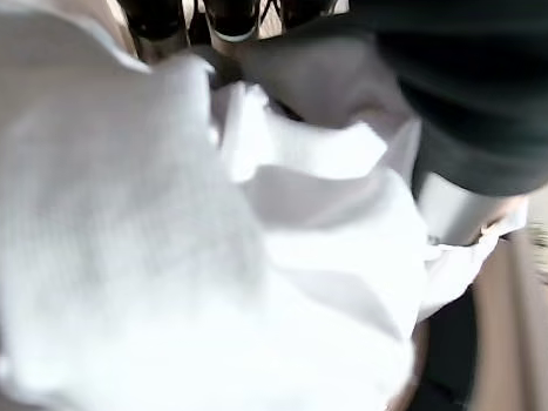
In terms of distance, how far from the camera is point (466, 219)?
91mm

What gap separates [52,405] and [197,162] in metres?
0.053

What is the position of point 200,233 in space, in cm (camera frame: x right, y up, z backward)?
(-1.4, -0.5, -7.0)

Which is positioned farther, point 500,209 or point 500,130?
point 500,209

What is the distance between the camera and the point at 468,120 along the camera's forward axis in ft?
0.222

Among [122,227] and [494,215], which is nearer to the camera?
[122,227]

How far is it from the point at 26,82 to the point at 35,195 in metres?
0.029

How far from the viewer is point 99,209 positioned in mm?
69

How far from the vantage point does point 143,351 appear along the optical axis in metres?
0.064

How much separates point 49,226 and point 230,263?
35 millimetres

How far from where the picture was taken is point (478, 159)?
2.86 inches

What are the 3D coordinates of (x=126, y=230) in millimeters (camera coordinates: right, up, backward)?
(-28, -5, -68)

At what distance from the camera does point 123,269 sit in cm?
6.7

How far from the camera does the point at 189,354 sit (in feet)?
0.217

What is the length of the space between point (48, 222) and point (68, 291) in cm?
1.4

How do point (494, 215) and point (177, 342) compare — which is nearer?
point (177, 342)

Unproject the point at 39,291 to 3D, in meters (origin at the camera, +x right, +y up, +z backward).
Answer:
(-0.043, -0.016, -0.065)

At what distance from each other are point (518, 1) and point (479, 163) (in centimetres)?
3.3

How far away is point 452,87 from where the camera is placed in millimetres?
63

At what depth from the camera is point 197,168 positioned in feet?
0.240

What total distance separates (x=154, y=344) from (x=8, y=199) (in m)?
0.040
